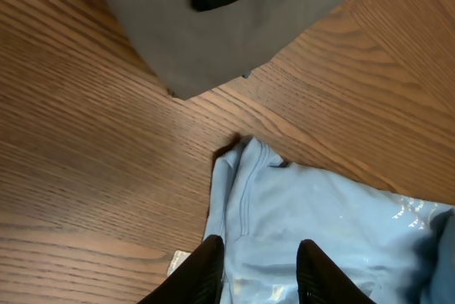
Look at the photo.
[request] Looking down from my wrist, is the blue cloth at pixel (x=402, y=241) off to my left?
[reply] no
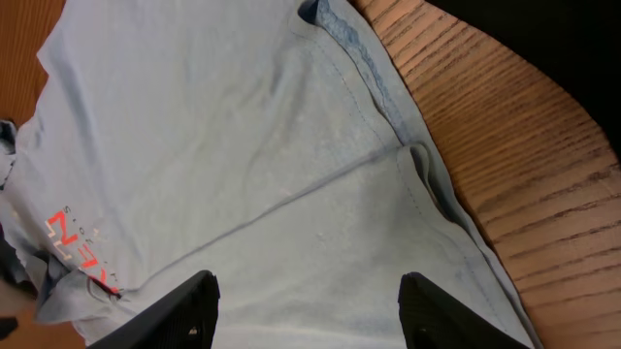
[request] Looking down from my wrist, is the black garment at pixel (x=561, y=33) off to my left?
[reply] no
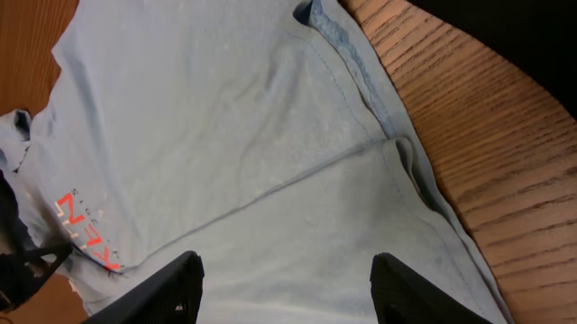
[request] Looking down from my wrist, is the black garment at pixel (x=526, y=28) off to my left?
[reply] no
